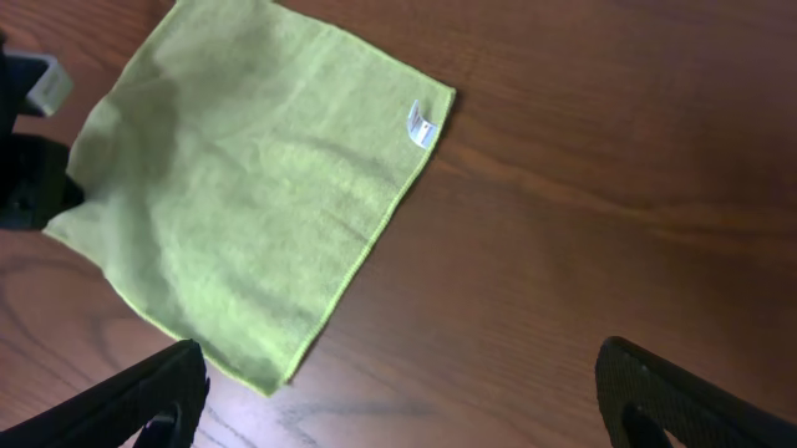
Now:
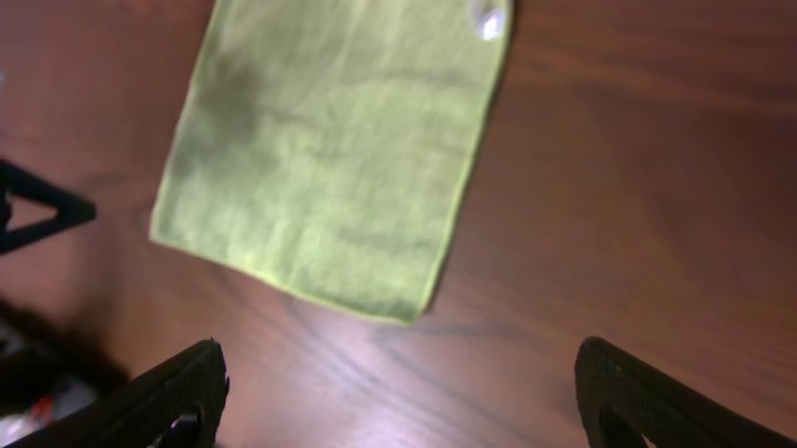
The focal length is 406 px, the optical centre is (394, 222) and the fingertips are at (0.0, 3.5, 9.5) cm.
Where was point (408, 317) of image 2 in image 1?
[271, 385]
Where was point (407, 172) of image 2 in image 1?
[309, 241]
